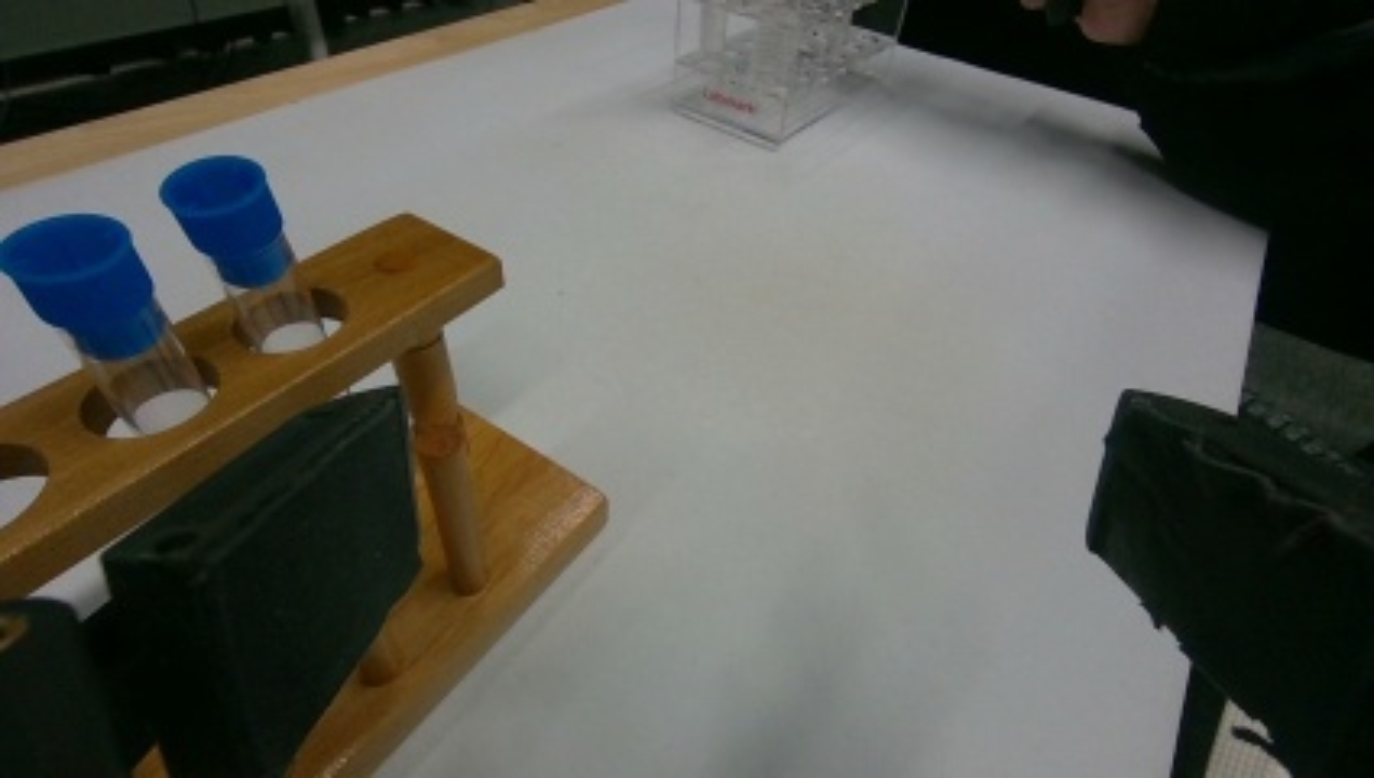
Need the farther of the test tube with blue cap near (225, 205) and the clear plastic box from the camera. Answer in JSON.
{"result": "clear plastic box"}
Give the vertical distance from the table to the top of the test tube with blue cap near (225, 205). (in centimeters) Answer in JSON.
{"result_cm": 12}
